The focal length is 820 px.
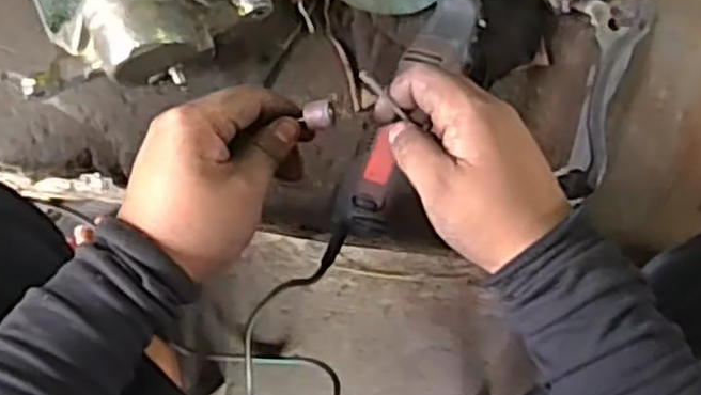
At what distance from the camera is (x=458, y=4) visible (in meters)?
0.593

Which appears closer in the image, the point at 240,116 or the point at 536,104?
the point at 240,116

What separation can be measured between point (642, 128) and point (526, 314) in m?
0.310

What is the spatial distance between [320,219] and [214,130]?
233 millimetres

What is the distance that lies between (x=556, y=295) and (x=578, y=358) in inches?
1.18

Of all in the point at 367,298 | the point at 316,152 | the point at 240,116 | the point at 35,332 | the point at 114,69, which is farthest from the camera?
the point at 367,298

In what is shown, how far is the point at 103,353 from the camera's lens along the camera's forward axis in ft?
1.189

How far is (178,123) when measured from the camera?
15.21 inches

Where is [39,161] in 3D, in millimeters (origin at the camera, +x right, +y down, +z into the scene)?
(-233, -27, 619)

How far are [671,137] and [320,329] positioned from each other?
1.271ft

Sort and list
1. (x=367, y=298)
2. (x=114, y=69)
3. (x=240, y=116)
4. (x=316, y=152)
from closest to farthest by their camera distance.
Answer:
1. (x=240, y=116)
2. (x=114, y=69)
3. (x=316, y=152)
4. (x=367, y=298)

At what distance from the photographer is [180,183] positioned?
381 millimetres

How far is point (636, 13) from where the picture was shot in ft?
1.874

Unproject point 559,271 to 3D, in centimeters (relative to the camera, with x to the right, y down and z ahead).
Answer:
(9.5, 3.4, 37.0)

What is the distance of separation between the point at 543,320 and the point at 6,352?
0.774 ft

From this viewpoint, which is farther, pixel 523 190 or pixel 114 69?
pixel 114 69

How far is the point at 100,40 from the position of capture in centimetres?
56.0

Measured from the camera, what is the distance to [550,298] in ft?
1.218

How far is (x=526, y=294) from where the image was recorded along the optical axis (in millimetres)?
378

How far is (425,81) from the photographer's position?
0.401 metres

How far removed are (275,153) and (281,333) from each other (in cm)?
43.3

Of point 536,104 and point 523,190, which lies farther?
point 536,104

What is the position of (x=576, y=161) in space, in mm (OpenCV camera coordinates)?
(167, -26, 599)
